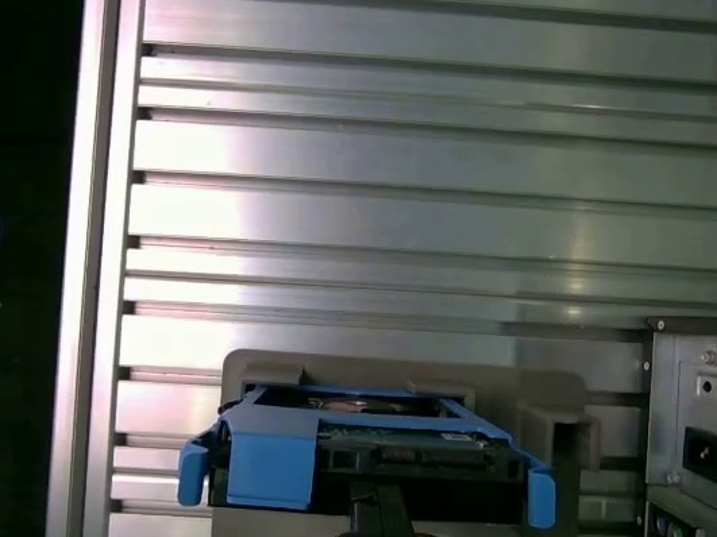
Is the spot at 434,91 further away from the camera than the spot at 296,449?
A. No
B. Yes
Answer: B. Yes
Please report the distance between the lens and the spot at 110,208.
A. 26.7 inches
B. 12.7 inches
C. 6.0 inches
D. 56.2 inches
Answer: B. 12.7 inches
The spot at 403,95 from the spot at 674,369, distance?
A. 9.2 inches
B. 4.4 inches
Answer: A. 9.2 inches
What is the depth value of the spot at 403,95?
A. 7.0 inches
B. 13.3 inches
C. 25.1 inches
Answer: B. 13.3 inches
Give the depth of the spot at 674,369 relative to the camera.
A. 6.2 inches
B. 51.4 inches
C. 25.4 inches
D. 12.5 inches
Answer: D. 12.5 inches
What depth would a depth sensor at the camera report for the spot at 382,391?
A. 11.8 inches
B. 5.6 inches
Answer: A. 11.8 inches
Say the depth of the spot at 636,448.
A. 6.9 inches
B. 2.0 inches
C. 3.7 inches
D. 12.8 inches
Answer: D. 12.8 inches
